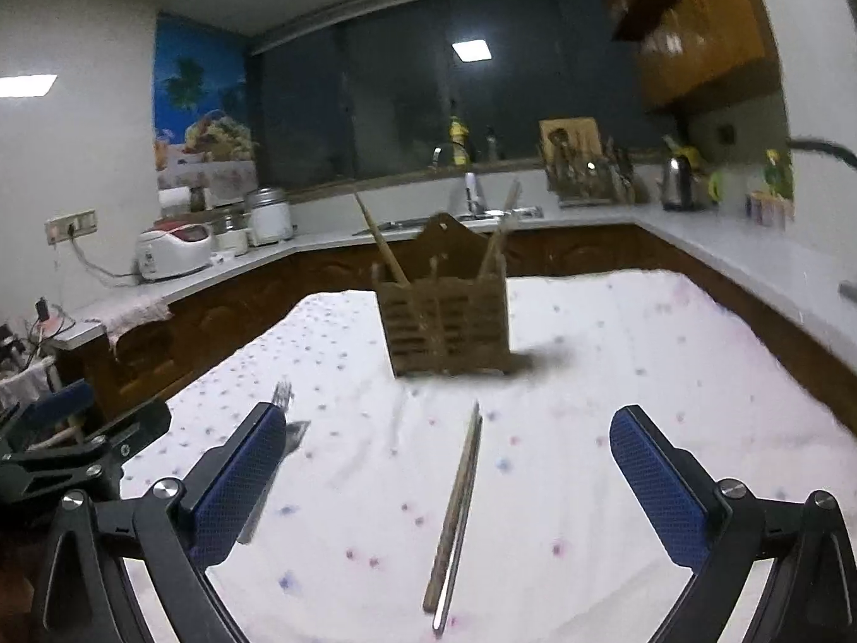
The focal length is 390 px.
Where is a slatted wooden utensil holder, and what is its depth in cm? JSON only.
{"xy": [463, 308], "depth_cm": 43.1}
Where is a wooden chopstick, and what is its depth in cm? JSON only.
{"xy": [470, 451], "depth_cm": 31.2}
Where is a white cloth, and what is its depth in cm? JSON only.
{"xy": [569, 579], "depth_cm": 17.5}
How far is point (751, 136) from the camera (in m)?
1.082
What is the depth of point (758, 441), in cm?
23.1
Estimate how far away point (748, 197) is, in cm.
100.9
